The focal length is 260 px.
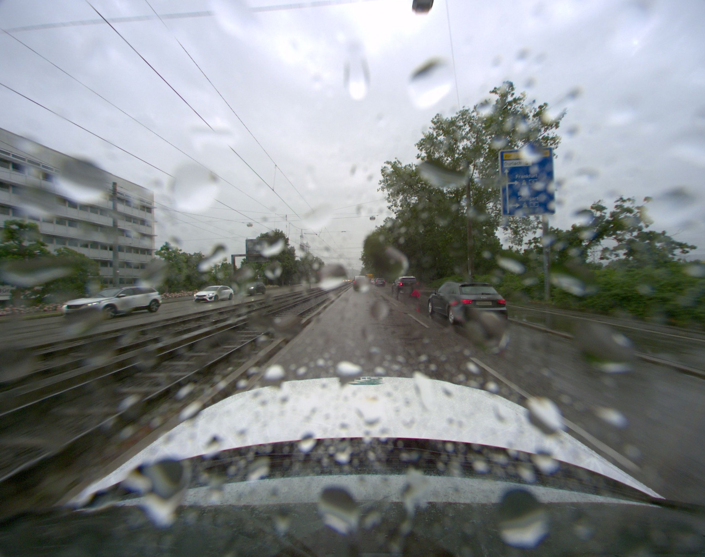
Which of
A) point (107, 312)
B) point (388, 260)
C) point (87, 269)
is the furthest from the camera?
point (388, 260)

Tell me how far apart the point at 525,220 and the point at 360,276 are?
681 inches

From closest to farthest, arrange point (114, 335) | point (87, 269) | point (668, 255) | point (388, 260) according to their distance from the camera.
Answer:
point (114, 335)
point (668, 255)
point (87, 269)
point (388, 260)

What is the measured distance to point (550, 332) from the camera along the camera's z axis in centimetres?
723

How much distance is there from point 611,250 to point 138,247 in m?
81.3

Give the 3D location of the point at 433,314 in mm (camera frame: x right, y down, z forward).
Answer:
(2966, 1446, 10320)

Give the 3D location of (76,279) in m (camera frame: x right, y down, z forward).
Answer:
(-35.39, 0.27, 33.22)

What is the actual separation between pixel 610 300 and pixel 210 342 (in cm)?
1387

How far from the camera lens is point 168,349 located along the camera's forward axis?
6549 mm

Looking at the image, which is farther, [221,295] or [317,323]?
[221,295]

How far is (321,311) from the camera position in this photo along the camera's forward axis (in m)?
11.9

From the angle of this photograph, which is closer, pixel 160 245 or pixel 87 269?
pixel 160 245

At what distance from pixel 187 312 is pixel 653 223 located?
97.2 feet

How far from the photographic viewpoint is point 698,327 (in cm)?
739

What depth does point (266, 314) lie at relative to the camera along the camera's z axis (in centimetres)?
1218

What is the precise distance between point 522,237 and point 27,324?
35441 mm

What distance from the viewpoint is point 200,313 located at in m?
13.8

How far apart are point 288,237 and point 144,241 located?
111ft

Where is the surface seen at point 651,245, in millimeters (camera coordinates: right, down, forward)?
(19075, -1981, 17105)

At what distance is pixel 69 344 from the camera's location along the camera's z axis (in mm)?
7283

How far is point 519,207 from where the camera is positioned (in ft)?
44.0

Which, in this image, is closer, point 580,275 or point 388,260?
point 580,275

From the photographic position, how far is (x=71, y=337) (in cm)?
793
